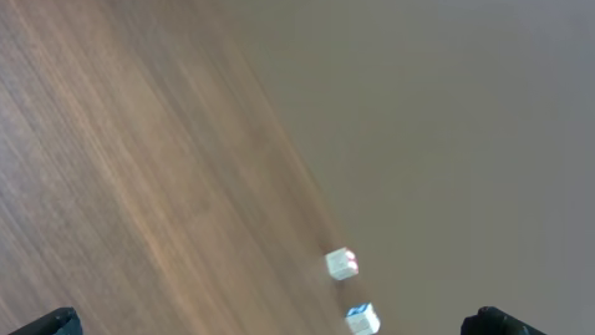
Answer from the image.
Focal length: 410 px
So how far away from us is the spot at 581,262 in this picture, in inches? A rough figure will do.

The depth is 21 in.

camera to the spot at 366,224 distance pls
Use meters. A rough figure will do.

Estimated at 0.61 m.

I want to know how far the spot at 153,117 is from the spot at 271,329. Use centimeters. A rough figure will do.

That's roughly 21 cm.

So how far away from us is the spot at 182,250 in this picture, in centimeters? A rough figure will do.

Somewhere near 29 cm.

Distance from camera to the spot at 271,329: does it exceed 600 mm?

No

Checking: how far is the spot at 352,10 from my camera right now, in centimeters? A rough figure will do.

Estimated at 55 cm.

